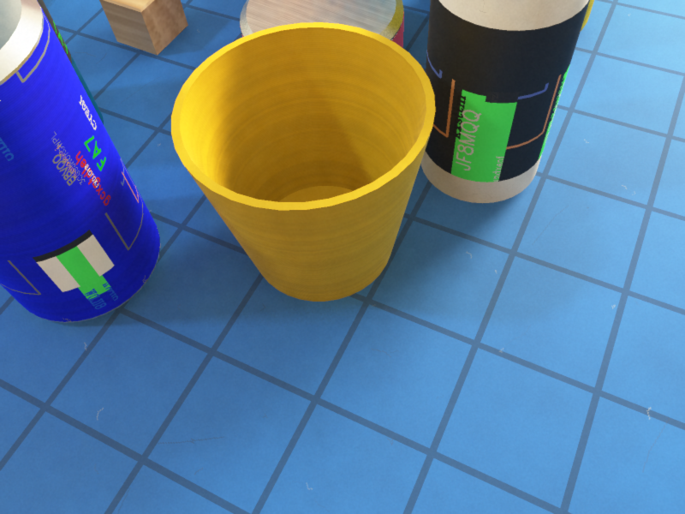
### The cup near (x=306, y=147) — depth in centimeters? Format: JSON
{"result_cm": 27.2}

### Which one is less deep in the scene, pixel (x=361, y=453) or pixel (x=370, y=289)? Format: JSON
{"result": "pixel (x=361, y=453)"}

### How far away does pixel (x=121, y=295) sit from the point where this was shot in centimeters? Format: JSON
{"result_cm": 25.5}

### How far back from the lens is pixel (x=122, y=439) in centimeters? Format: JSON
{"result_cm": 23.2}

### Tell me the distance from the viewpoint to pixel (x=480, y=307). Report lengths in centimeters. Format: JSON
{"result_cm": 25.4}

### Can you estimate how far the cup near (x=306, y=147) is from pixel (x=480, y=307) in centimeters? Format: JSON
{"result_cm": 10.2}

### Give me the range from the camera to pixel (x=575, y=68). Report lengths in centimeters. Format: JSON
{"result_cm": 32.8}

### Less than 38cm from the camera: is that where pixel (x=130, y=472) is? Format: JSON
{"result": true}

